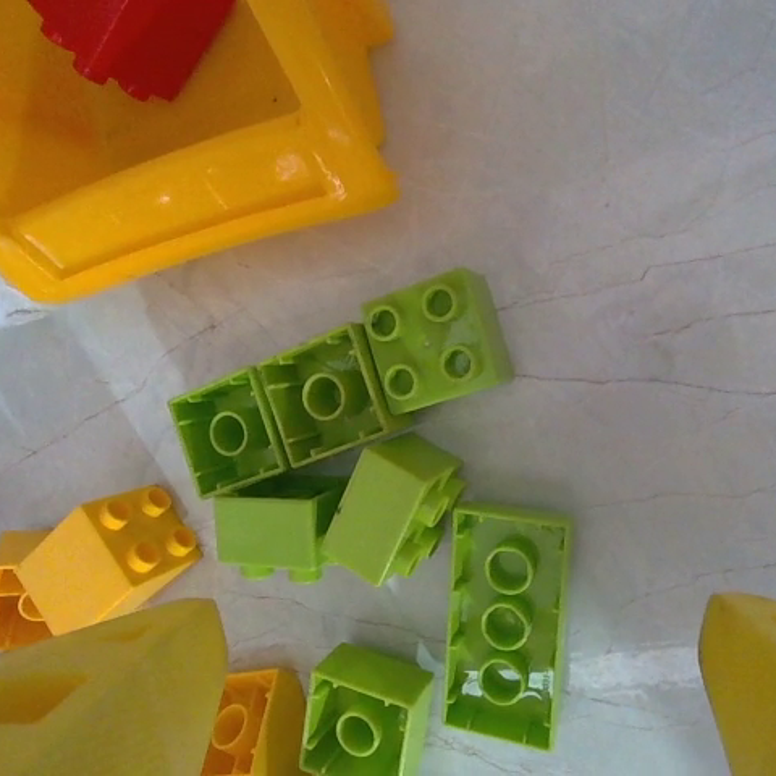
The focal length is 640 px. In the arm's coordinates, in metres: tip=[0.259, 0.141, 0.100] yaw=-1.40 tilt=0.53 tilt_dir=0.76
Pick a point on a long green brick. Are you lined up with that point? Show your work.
Long green brick: pixel (506, 623)
Where the gripper would land: (551, 513)
Error right in the picture ≈ -0.012 m
Error up in the picture ≈ -0.030 m
Picture right, in the arm's axes = (cos(yaw), sin(yaw)) = (cos(-1.40), sin(-1.40)) = (0.170, -0.985)
Picture up, in the arm's axes = (-sin(yaw), cos(yaw)) = (0.985, 0.170)
Move = error right * picture right + error up * picture up = -0.012 * (0.170, -0.985) + (-0.030) * (0.985, 0.170) = (-0.032, 0.007) m
Target = tip + move = (0.259, 0.141) + (-0.032, 0.007) = (0.227, 0.148) m
Distance to move = sqrt((-0.032)^2 + 0.007^2) = 0.033 m
Lined up (within 0.02 m)? 0.033 >= 0.02, so no
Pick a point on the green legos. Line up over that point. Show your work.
Green legos: pixel (361, 469)
Where the gripper would land: (551, 513)
Error right in the picture ≈ -0.044 m
Error up in the picture ≈ 0.014 m
Picture right, in the arm's axes = (cos(yaw), sin(yaw)) = (cos(-1.40), sin(-1.40)) = (0.170, -0.985)
Picture up, in the arm's axes = (-sin(yaw), cos(yaw)) = (0.985, 0.170)
Move = error right * picture right + error up * picture up = -0.044 * (0.170, -0.985) + 0.014 * (0.985, 0.170) = (0.006, 0.046) m
Target = tip + move = (0.259, 0.141) + (0.006, 0.046) = (0.265, 0.187) m
Distance to move = sqrt(0.006^2 + 0.046^2) = 0.046 m
Already lined up (within 0.02 m)? 0.046 >= 0.02, so no
